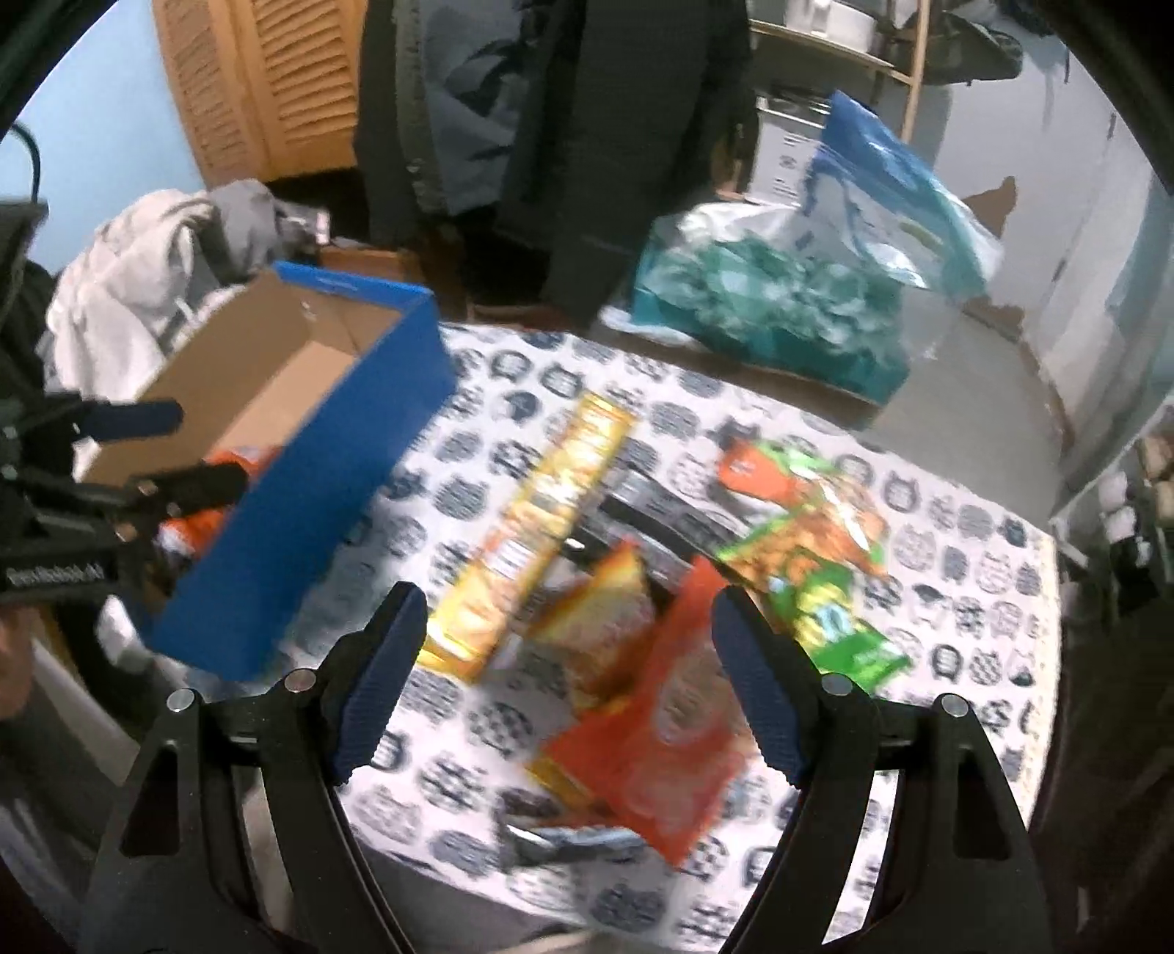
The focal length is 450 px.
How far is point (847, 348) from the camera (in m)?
0.389
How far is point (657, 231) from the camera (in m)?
0.519
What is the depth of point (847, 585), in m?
0.210
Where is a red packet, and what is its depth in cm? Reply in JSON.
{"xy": [660, 734], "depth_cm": 18.5}
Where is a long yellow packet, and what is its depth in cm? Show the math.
Location: (535, 529)
Edges: (497, 520), (554, 557)
Size in the image = √((554 − 497)² + (557 − 520)²) = 68 px
Real size ≈ 4.3 cm
Depth = focal length × real size ÷ size in the image = 450 × 4.3 ÷ 68 = 28.5 cm
